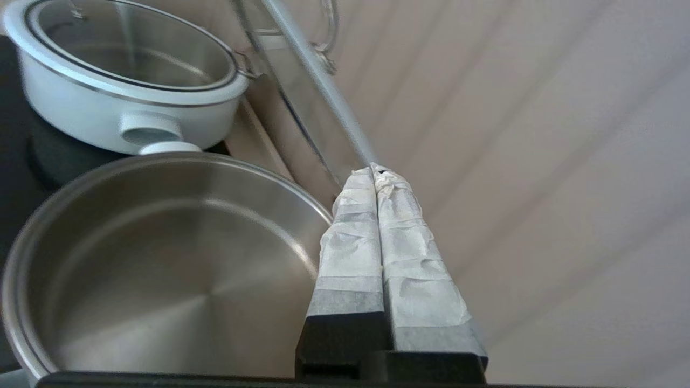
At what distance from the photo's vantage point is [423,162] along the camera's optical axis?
1.365 ft

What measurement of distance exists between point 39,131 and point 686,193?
741mm

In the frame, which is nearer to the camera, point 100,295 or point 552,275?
point 552,275

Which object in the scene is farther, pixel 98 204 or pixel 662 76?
pixel 98 204

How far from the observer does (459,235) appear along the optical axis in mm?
383

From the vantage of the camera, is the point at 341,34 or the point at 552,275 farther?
the point at 341,34

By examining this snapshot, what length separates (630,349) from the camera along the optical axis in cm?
26.5

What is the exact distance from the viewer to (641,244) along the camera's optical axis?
0.26 metres

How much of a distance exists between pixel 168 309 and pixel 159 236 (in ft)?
0.31

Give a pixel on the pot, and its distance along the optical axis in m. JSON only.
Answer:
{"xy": [161, 269], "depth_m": 0.410}

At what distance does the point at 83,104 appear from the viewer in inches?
18.42

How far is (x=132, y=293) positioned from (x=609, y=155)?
481mm

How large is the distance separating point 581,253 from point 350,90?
1.195ft

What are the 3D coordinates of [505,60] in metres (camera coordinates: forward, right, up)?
(0.331, 0.156, 0.131)

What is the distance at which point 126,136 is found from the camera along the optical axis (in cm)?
46.7

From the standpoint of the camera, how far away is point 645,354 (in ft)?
0.85

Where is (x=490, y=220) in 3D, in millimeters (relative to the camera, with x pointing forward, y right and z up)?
(352, 149, -26)

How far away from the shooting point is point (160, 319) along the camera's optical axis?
1.230 ft
